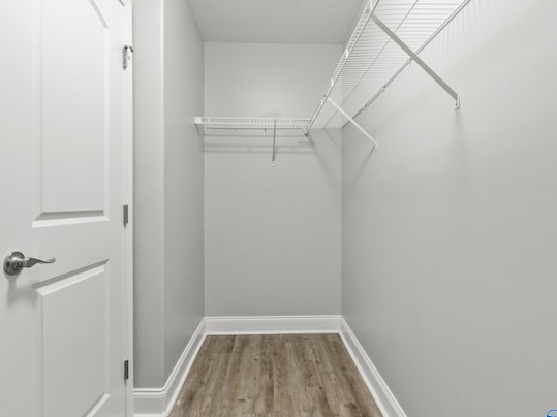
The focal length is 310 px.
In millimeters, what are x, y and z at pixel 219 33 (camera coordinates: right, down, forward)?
(-480, -1424, 2510)

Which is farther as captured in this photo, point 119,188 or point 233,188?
point 233,188

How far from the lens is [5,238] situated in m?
0.87

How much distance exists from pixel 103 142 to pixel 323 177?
68.9 inches

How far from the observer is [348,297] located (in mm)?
2429

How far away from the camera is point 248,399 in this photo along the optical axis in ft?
5.63

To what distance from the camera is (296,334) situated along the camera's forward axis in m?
2.59

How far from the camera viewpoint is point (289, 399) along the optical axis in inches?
67.5

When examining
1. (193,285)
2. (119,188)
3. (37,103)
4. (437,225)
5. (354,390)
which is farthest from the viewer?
(193,285)

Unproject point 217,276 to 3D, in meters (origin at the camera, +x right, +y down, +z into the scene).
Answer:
(-0.52, 0.58, 2.63)

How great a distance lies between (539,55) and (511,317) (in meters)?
0.64

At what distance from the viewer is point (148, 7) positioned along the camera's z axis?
158 cm

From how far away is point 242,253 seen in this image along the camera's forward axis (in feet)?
8.66

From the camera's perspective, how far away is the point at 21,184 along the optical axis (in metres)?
0.92

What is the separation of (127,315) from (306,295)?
152cm

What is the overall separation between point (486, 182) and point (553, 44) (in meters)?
0.35

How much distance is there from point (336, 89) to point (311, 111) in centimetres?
27

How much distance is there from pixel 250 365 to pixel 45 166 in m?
1.71

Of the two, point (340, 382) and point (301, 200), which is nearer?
point (340, 382)

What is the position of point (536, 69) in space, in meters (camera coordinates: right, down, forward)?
(0.60, -0.32, 0.72)

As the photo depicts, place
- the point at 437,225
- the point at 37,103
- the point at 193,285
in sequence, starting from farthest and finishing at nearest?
the point at 193,285 > the point at 437,225 > the point at 37,103

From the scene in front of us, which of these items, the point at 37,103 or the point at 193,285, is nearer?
the point at 37,103

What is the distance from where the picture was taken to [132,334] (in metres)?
1.56
